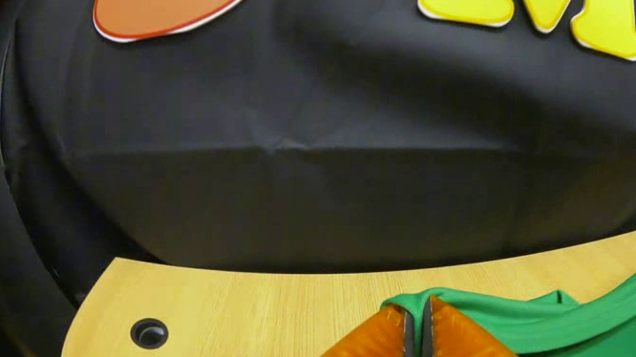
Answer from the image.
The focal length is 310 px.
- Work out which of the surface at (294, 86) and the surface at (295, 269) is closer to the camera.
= surface at (294, 86)
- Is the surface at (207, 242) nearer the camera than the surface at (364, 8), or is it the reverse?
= surface at (364, 8)
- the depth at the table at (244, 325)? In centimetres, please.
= 29.4
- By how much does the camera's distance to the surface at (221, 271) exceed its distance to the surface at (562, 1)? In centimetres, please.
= 16.6
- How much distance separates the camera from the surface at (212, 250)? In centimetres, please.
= 37.9
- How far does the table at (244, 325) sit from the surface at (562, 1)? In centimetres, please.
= 55.6
